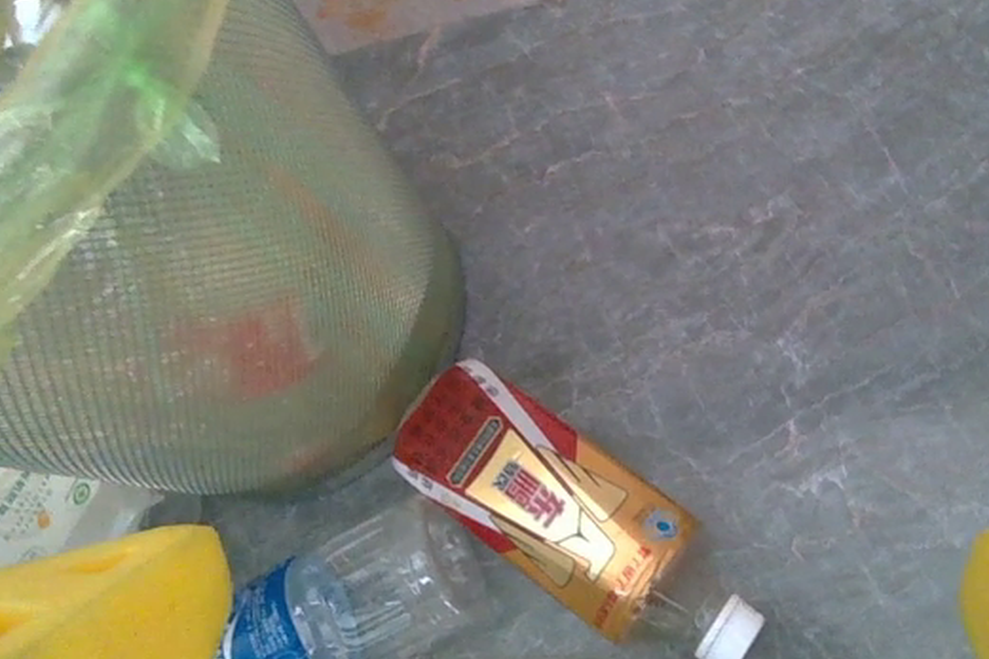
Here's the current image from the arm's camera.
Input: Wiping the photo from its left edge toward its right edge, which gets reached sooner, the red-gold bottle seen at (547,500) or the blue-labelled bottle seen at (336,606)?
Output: The blue-labelled bottle.
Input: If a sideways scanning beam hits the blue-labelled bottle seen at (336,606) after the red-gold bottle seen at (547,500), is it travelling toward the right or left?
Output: Left.
